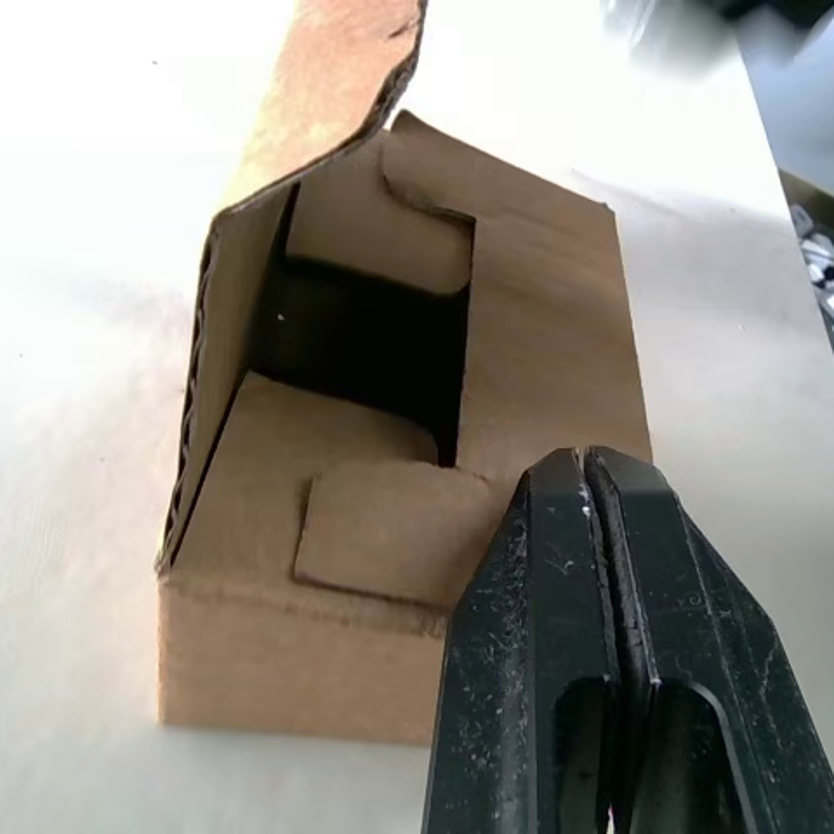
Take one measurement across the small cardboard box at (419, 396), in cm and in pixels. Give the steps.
Actual size ≈ 12.3 cm
Opposite edges: (370, 738), (457, 142)
Size in pixels = √((457 − 370)² + (738 − 142)²) = 602 px
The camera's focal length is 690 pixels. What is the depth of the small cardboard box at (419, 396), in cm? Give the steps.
Distance = focal length × actual size ÷ size in pixels = 690 × 12.3 ÷ 602 = 14.1 cm
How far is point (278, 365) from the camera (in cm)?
12.7
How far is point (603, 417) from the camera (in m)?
0.12
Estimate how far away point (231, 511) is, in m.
0.09
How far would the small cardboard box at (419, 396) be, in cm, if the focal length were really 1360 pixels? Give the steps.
Distance = focal length × actual size ÷ size in pixels = 1360 × 12.3 ÷ 602 = 27.8 cm
